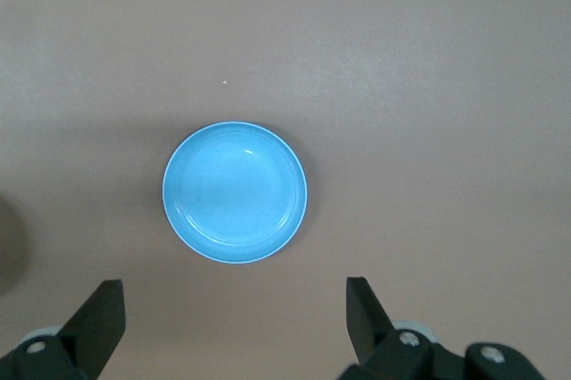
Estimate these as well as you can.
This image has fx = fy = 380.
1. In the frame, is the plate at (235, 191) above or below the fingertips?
above
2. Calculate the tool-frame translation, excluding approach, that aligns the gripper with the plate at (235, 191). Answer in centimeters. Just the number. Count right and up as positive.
-2.1, -4.6
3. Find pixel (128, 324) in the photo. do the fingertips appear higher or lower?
higher
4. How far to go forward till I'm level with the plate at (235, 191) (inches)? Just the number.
14.4
